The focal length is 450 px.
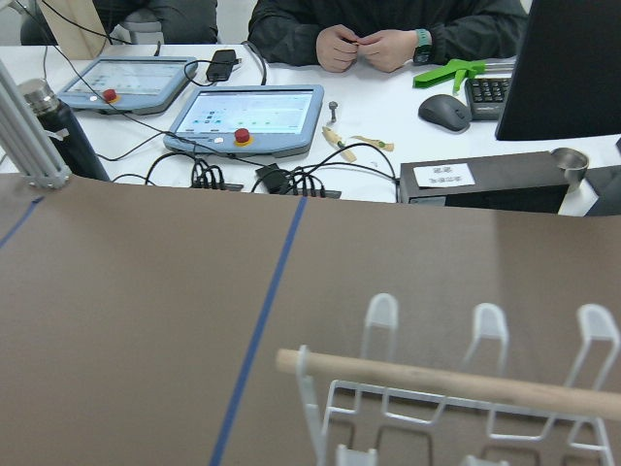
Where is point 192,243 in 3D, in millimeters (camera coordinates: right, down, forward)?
(-153, 15, 578)

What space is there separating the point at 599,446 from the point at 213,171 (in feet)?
2.174

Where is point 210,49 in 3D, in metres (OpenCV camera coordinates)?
(-0.270, -0.483, 1.194)

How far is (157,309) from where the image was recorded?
0.512 m

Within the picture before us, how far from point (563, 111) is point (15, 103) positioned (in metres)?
0.699

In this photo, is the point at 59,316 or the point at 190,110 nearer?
the point at 59,316

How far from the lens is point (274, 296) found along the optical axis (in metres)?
0.507

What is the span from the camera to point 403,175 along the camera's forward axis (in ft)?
2.234

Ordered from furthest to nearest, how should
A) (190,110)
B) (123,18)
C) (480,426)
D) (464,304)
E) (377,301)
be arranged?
1. (123,18)
2. (190,110)
3. (464,304)
4. (480,426)
5. (377,301)

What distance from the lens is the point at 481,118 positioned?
859 mm

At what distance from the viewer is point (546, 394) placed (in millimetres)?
234

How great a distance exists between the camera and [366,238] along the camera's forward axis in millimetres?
552

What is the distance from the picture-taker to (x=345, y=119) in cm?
90.9

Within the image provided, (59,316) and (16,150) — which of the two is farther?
(16,150)

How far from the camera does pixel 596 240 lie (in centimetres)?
51.3

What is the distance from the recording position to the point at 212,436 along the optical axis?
40.8cm

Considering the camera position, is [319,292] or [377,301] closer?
[377,301]

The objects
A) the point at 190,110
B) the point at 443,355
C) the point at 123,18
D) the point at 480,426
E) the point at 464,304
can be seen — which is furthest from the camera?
the point at 123,18

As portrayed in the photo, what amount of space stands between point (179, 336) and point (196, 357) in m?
0.036

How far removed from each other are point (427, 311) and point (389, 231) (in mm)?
121

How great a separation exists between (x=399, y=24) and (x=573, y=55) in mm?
672

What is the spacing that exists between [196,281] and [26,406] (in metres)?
0.207

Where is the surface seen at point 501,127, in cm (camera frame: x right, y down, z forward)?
(24.9, -13.7, 59.0)
